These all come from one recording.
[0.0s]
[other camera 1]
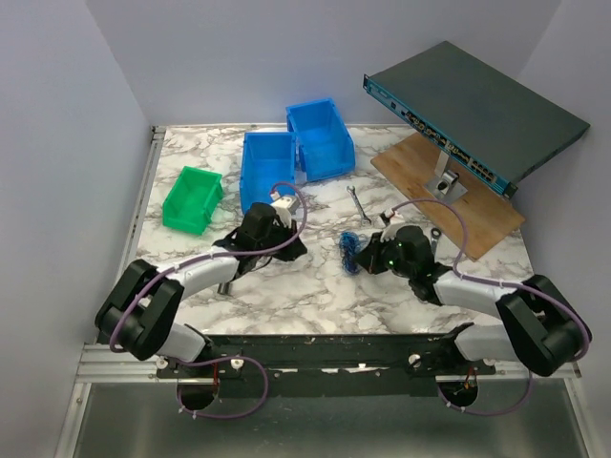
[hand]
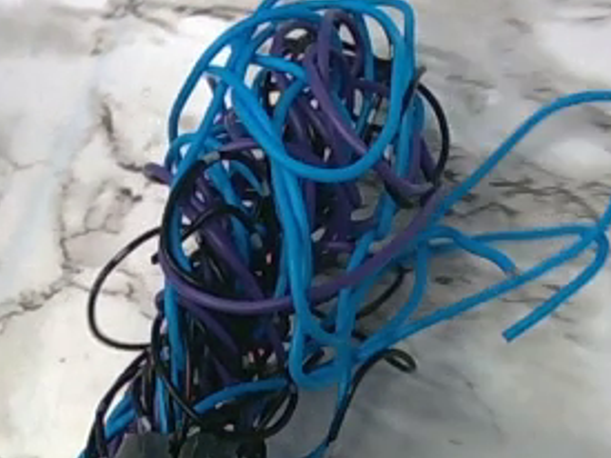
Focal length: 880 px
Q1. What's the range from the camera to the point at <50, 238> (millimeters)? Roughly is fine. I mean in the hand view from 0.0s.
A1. About 221 millimetres from the camera.

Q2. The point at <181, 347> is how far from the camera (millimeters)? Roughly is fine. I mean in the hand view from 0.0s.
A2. 155 millimetres, roughly.

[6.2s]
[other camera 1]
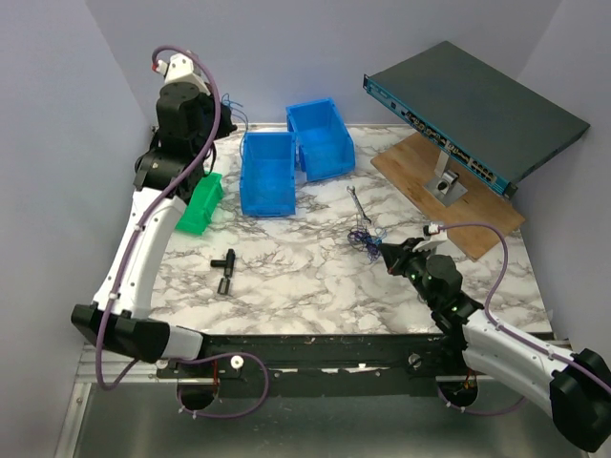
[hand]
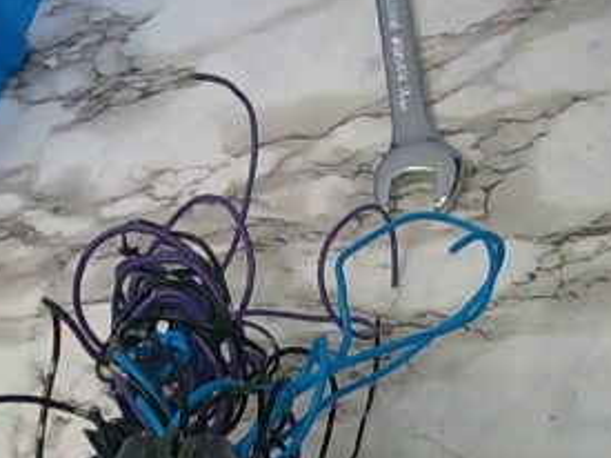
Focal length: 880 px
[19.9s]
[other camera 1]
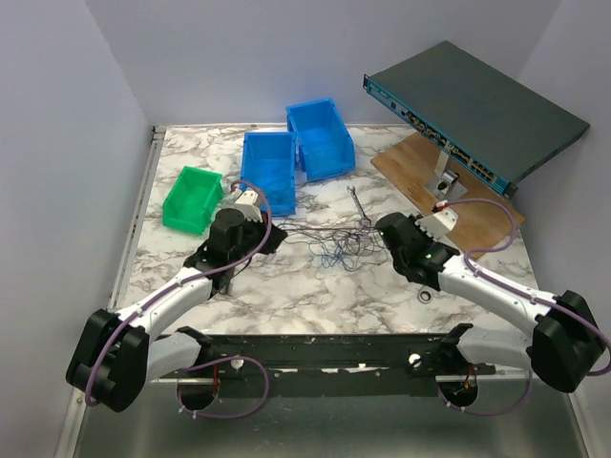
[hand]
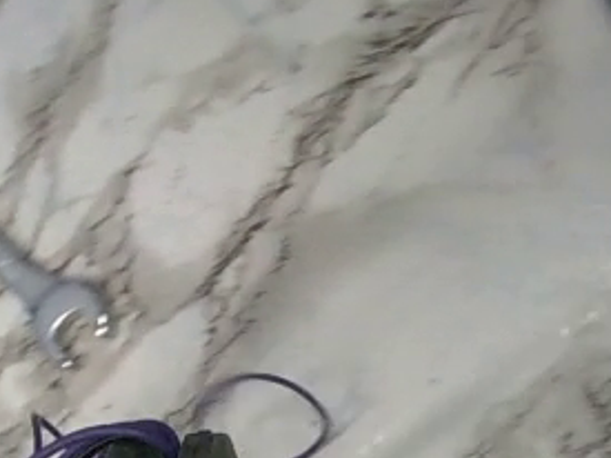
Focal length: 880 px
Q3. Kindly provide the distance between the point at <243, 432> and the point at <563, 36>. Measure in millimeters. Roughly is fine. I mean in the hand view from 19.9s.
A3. Looks like 144 millimetres.

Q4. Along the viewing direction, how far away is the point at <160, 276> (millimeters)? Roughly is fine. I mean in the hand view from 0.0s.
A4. The camera is 205 millimetres from the point at <160, 276>.

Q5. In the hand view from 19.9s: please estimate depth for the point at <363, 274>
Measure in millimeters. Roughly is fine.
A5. It's roughly 259 millimetres from the lens.

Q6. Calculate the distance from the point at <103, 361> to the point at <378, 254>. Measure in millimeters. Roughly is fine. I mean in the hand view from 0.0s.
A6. Somewhere around 88 millimetres.

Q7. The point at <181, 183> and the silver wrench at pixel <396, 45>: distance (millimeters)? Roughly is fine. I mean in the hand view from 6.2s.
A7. Roughly 93 millimetres in a straight line.

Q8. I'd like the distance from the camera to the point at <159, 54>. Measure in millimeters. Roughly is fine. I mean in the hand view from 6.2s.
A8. The depth is 382 millimetres.

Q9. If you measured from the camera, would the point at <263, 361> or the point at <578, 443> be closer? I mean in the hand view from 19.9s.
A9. Pretty sure it's the point at <578, 443>.

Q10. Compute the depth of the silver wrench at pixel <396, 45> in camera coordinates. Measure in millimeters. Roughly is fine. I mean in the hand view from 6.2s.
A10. About 326 millimetres from the camera.

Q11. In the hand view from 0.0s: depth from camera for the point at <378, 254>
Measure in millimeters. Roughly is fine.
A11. Roughly 148 millimetres from the viewpoint.

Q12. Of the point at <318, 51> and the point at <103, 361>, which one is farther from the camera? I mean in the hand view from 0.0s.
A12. The point at <103, 361> is the farther one.

